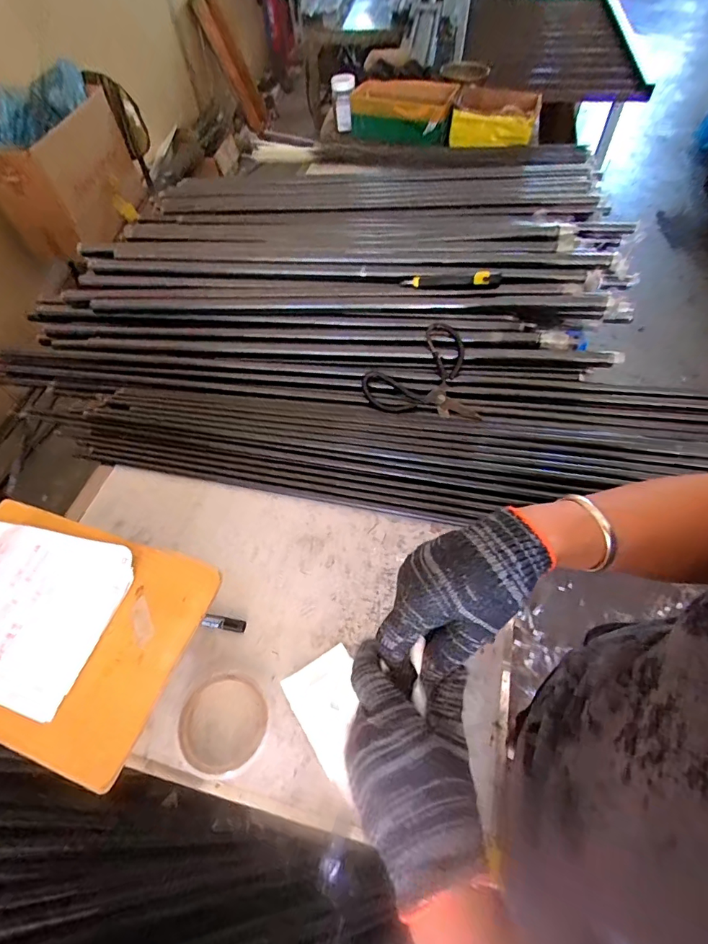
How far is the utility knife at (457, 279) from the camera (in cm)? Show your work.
Edge pixels: (401, 282), (502, 278)
Actual span across the line of sight ≈ 16.1 cm
Span in pixels = √((502 - 401)² + (282 - 278)²) = 101 px
Focal length ≈ 450 px
Distance = focal length × actual span / span in pixels = 450 × 16.1 / 101 = 71.7 cm
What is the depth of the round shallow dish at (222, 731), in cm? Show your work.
Edge pixels: (222, 675), (222, 776)
Actual span across the line of sight ≈ 10.4 cm
Span in pixels = 776 - 675 = 101 px
Distance = focal length × actual span / span in pixels = 450 × 10.4 / 101 = 46.3 cm
